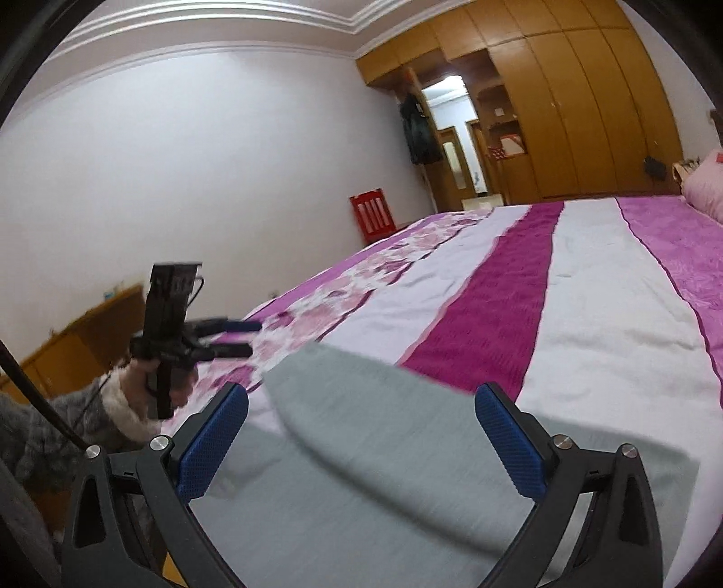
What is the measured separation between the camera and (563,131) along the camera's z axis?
1601mm

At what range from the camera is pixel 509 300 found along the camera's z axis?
452 mm

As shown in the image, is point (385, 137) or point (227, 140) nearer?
point (227, 140)

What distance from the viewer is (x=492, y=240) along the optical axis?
31.02 inches

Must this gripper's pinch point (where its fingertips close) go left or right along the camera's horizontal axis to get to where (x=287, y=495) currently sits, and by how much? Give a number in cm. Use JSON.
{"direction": "left", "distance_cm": 7.9}

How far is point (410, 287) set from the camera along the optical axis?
2.143 feet

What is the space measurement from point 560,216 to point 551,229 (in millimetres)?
207

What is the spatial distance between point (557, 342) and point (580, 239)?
48.8 centimetres

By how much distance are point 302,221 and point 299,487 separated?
2103mm

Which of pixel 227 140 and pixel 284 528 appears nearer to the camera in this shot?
pixel 284 528

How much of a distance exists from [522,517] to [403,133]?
3.709 meters

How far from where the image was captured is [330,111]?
2.252 meters

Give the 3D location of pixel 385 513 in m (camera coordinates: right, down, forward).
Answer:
(0.021, 0.181, 0.190)

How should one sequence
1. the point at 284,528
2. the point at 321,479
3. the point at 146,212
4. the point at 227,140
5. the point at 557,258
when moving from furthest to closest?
the point at 227,140 > the point at 146,212 > the point at 557,258 > the point at 321,479 > the point at 284,528

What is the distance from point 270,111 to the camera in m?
1.818

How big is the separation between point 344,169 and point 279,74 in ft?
3.806

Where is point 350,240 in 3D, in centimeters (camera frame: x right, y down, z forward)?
(-9.2, -56.6, 247.7)

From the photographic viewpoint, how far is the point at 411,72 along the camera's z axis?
7.103ft

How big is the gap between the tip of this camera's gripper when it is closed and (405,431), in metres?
0.183

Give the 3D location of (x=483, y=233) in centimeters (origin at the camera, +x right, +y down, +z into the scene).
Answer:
(43.3, -24.7, 89.9)

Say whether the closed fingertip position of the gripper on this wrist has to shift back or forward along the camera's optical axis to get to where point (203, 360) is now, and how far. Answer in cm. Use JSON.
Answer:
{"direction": "forward", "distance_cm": 11.1}

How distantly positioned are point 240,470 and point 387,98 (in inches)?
149.91

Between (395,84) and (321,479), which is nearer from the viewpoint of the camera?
(321,479)

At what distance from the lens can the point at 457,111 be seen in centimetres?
271.1

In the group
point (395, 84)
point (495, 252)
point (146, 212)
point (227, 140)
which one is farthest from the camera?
point (395, 84)

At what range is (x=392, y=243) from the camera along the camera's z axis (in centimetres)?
121.2

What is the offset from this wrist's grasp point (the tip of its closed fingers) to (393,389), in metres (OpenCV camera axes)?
(0.042, 0.076, 0.221)
